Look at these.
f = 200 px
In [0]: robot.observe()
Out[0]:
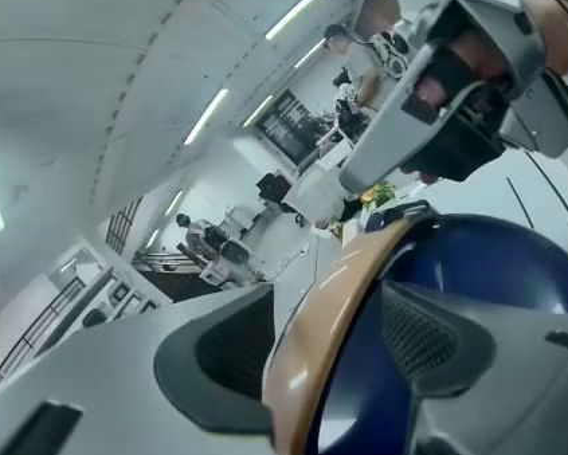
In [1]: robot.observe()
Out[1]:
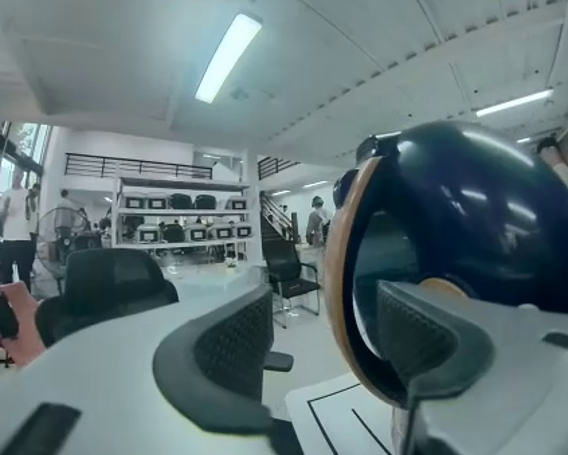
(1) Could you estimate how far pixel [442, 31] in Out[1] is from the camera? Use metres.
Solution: About 0.97m from the camera.
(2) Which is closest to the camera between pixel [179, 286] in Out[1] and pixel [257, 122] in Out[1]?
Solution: It looks like pixel [179, 286] in Out[1] is nearer.
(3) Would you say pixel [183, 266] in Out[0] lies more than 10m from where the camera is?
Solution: No
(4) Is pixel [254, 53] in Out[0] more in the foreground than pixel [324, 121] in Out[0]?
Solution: Yes
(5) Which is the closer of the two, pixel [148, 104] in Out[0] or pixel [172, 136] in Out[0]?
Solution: That's pixel [148, 104] in Out[0].
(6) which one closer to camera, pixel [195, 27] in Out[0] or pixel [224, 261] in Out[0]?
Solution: Pixel [195, 27] in Out[0] is nearer the lens.
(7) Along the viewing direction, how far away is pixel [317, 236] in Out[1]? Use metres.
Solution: Maybe 3.41m.
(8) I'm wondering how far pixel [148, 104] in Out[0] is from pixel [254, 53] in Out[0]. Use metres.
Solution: 2.15m
